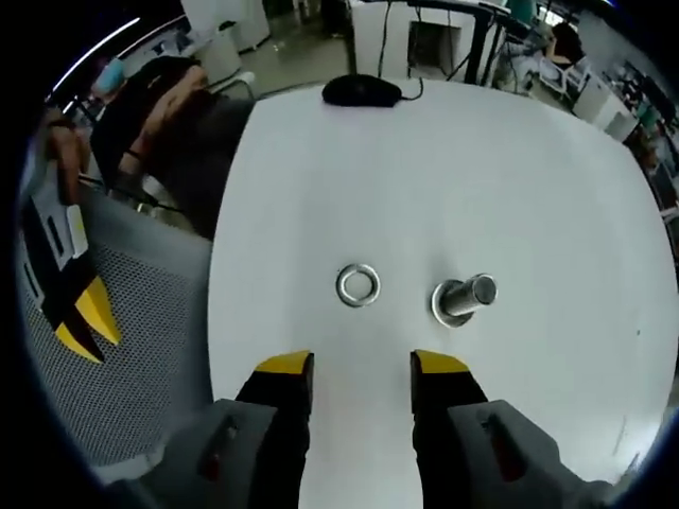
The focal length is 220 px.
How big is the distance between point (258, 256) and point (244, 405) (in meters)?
0.163

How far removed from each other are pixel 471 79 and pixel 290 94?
0.522 m

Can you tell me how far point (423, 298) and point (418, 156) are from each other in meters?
0.152

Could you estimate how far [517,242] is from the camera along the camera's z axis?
0.181 meters

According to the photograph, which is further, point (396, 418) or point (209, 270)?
point (209, 270)

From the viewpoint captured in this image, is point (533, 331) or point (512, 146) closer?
point (533, 331)

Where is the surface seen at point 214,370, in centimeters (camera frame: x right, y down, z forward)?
(-13.4, 11.3, 16.3)

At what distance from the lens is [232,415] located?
4.7cm

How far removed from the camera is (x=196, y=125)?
1.750ft

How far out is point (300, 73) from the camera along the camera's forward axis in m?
1.749

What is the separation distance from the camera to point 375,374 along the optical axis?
156 millimetres

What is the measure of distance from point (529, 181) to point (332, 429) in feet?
1.100

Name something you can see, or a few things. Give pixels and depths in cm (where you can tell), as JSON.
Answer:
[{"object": "mesh chair", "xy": [138, 349]}, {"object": "threaded stud", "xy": [464, 298], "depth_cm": 11.9}, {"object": "washer", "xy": [358, 284], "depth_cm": 18.1}]

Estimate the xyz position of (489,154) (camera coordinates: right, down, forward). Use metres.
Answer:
(0.166, -0.122, 0.220)

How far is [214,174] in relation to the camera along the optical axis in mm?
562

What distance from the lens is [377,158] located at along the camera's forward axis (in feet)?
0.741

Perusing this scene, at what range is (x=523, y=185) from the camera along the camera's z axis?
202mm

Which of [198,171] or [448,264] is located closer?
[448,264]
